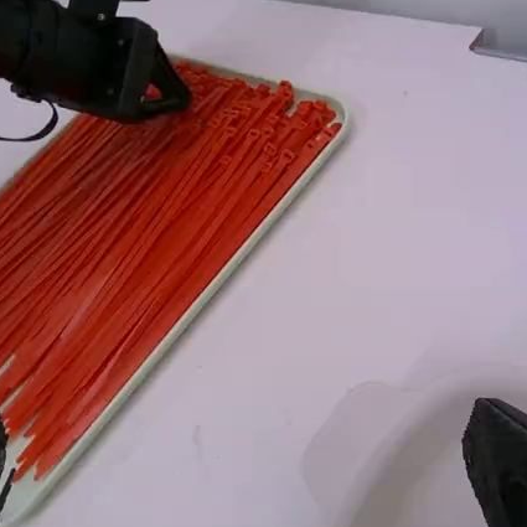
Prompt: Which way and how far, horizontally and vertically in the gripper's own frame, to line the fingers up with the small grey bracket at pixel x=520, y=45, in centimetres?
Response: 21.7 cm to the right / 5.5 cm up.

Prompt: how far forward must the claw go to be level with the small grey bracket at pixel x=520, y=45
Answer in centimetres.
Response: About 33.2 cm.

